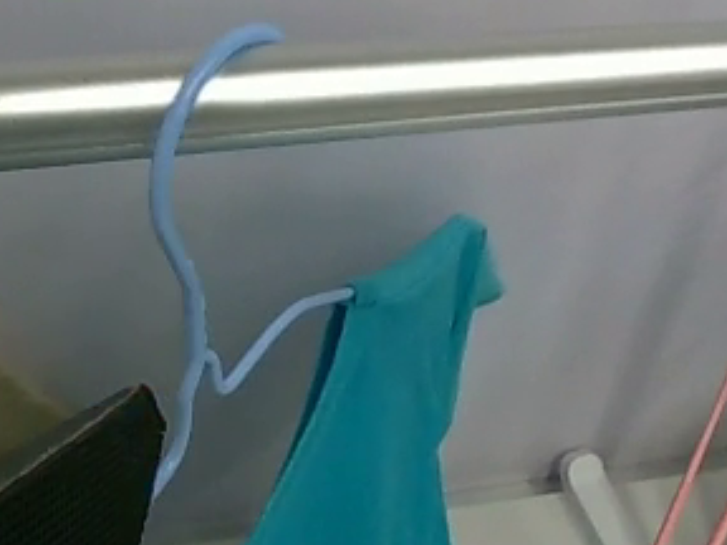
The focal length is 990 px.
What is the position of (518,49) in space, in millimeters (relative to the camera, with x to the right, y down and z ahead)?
(32, -46, 203)

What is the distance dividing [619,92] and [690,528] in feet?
1.937

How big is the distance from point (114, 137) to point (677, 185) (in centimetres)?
42.5

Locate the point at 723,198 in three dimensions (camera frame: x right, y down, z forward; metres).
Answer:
(0.211, -0.044, 0.562)

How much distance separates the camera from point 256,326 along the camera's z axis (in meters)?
0.560

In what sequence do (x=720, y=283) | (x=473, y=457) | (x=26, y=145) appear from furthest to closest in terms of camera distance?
(x=473, y=457)
(x=720, y=283)
(x=26, y=145)

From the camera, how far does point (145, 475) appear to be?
0.146 meters

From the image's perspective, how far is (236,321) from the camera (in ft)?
1.816

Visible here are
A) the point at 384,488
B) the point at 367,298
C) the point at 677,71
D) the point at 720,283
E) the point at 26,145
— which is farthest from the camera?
the point at 720,283

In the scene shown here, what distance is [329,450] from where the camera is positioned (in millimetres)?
320

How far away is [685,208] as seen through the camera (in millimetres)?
561

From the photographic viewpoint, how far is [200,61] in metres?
0.183

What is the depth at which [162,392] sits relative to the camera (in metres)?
0.585

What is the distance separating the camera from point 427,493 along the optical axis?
418 millimetres

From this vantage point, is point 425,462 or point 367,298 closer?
point 367,298

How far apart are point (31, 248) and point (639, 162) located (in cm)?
31.5

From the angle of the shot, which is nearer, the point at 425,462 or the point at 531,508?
the point at 425,462

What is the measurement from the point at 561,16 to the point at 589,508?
39.0cm

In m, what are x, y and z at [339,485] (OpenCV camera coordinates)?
(-0.008, 0.072, 0.332)

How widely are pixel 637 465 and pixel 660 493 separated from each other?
0.027 meters

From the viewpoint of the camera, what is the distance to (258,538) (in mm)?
295

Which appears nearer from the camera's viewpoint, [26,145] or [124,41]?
[26,145]

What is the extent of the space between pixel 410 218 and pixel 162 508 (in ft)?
0.924
